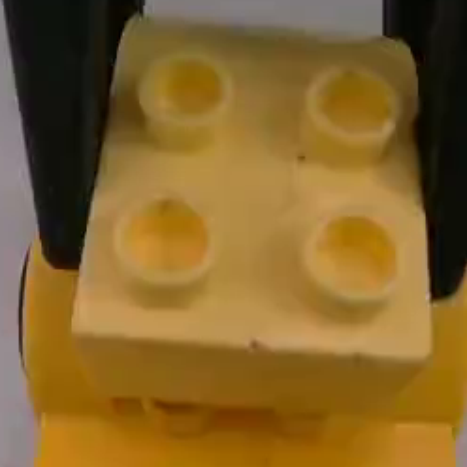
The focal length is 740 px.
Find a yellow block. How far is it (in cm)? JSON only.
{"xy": [255, 268], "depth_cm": 6.8}
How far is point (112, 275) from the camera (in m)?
0.068
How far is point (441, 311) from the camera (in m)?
0.087
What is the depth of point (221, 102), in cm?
7.4
